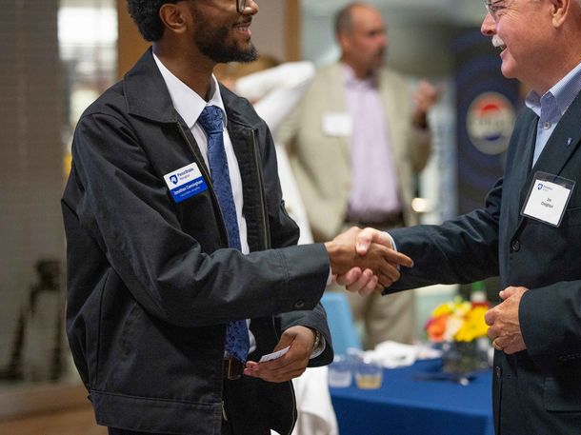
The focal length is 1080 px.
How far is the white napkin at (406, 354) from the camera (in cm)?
354.5
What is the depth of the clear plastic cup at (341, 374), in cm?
317.6
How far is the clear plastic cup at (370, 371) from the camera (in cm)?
313.3
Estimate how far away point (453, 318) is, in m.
3.354
